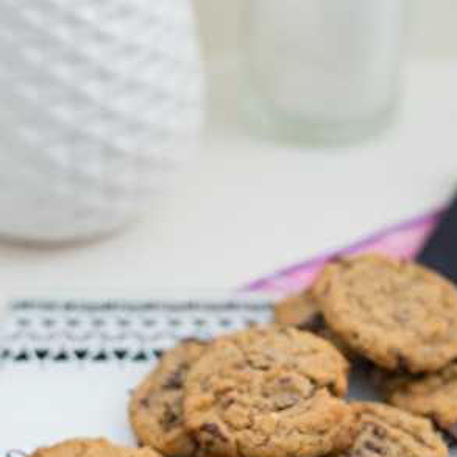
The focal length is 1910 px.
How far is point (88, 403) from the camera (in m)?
0.793
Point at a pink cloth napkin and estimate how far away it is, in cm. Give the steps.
Pixel: (378, 242)
Edges: (244, 289), (440, 216)
Span in the image = √((440 - 244)² + (289 - 216)²) = 209 px
Actual span ≈ 10.4 cm
Depth = focal length · actual span / span in the image = 1910 · 10.4 / 209 = 95.0 cm
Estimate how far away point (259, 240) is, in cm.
95.1
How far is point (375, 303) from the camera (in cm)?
79.7
